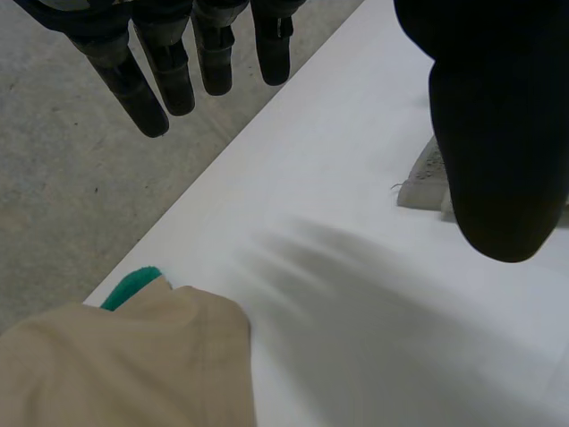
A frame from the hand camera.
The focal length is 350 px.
Prompt: Farther one, the spot at pixel <247, 225> or the spot at pixel <316, 22>? Use a full sentence.
Response: Looking at the spot at pixel <247, 225> and the spot at pixel <316, 22>, the one further back is the spot at pixel <316, 22>.

Prompt: Quick check: how far is the spot at pixel <117, 106> from the spot at pixel <56, 243>? No need to be exact. Use a full sentence.
Response: A string stretched from the spot at pixel <117, 106> to the spot at pixel <56, 243> would measure 222 mm.

Prompt: Judging from the image, how far is the spot at pixel <481, 345> from the spot at pixel <121, 373>? No need to be exact. Use a full sentence.
Response: The 3D distance between the spot at pixel <481, 345> and the spot at pixel <121, 373> comes to 198 mm.

Prompt: Estimate the distance between the camera and the spot at pixel <117, 106>. No need to be exact. Use a full sentence.
Response: The photo places the spot at pixel <117, 106> at a depth of 521 mm.

Prompt: How far away does the spot at pixel <481, 345> sit from the point where this was shot? No need to be exact. Use a full sentence.
Response: Along the camera's viewing axis, the spot at pixel <481, 345> is 156 mm out.

